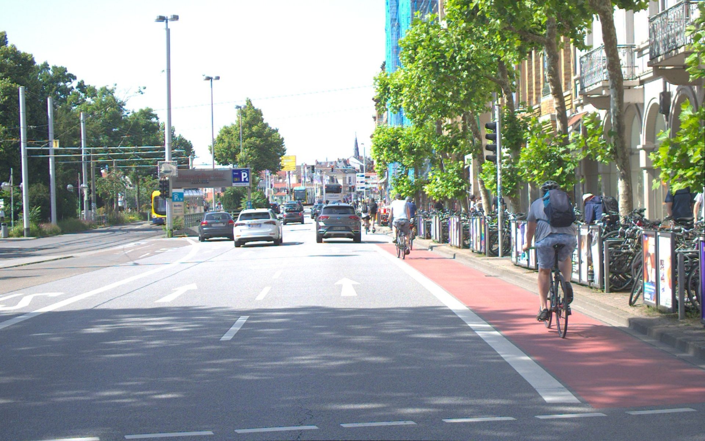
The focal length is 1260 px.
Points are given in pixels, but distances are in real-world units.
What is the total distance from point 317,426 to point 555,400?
2105mm

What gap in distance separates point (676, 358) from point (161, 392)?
5.01 meters

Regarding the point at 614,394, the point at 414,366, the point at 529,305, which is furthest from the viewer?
the point at 529,305

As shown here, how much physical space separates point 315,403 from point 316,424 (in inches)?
33.8

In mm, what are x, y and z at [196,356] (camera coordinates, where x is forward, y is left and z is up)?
(12352, 1513, -1366)

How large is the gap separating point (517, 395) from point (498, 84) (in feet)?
88.0

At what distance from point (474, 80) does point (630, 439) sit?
90.1 ft

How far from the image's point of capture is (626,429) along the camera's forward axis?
838cm

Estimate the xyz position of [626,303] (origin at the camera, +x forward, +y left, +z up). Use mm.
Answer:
(16723, -3677, -1154)

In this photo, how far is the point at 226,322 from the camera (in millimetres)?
15792

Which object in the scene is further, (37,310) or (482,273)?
(482,273)

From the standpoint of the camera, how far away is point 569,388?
1007cm

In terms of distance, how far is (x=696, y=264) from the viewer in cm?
1459

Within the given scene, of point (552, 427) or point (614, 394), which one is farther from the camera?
point (614, 394)

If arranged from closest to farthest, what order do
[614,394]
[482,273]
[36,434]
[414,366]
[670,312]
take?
[36,434]
[614,394]
[414,366]
[670,312]
[482,273]

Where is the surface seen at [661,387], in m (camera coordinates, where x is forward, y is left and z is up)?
(10.02, -2.48, -1.35)

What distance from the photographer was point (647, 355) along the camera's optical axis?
1208 centimetres

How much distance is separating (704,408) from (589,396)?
932 mm

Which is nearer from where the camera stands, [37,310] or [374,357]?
[374,357]

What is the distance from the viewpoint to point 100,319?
16.8 metres

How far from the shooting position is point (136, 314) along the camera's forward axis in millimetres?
17519

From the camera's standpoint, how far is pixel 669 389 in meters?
10.0

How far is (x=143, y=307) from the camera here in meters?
19.0
